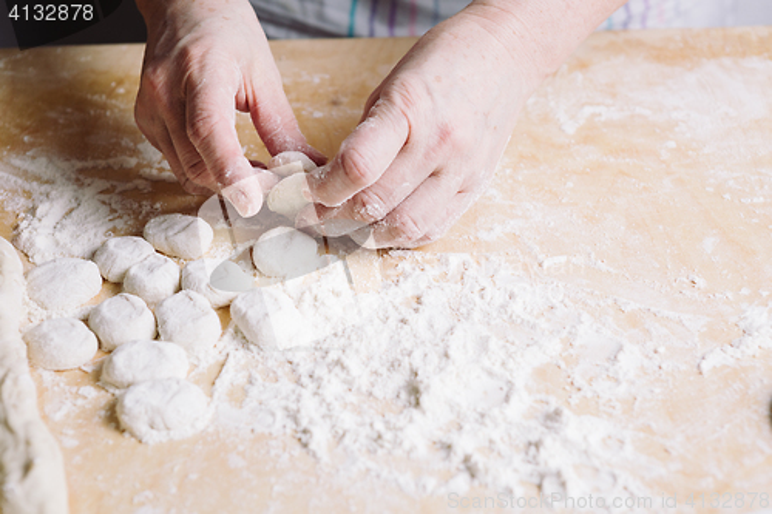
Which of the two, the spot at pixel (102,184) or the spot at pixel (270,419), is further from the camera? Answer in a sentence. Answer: I think the spot at pixel (102,184).
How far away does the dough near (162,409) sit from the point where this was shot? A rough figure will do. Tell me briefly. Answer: Approximately 31 cm.
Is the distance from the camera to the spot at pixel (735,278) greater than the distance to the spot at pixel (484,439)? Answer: Yes
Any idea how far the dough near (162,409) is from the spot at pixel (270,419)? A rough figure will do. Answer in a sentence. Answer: The distance is about 4 cm.
